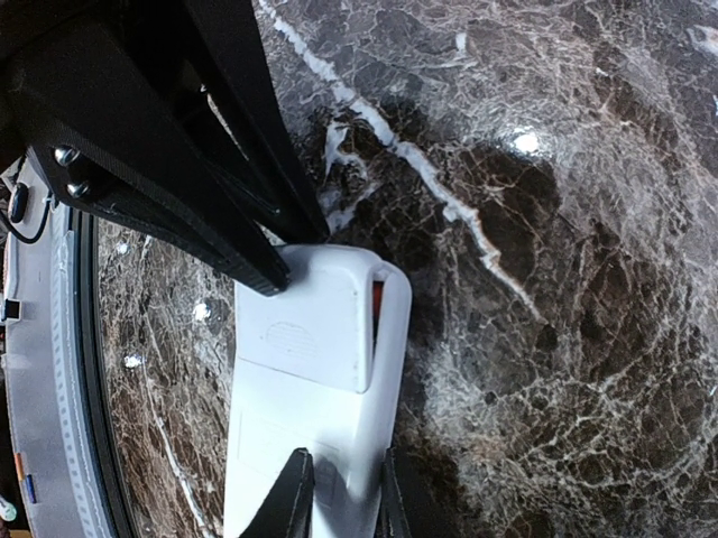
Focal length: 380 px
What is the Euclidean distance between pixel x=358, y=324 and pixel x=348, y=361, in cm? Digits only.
1.0
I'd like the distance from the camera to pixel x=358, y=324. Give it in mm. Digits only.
90
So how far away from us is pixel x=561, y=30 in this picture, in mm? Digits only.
88
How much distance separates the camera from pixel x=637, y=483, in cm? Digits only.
6.5
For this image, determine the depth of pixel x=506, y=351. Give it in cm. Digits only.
9.0
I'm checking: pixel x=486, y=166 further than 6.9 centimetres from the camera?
yes
